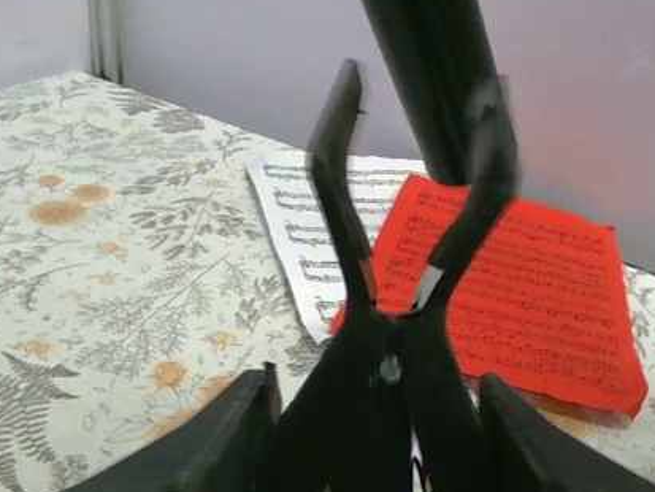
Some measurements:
Input: Estimate the camera's range to pixel 552,403. [m]
Output: ~0.417 m.
Input: What's the as-the-crow-flies distance from the point seen at 384,397 to pixel 467,280 in m?
Output: ~0.422 m.
Input: Of the point seen at 384,397 and pixel 95,46, which lies nearer to the camera?
Output: The point seen at 384,397.
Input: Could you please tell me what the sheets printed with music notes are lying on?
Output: A floral-patterned surface
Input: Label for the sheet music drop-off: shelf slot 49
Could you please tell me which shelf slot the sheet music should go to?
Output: Slot 49
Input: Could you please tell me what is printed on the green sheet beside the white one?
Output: It's red, not green; music notation
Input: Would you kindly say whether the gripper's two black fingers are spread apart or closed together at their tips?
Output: The tips of the two black fingers are spread apart.
Input: Can you measure pixel 218,256 to pixel 611,235 in m?
Output: ~0.368 m.
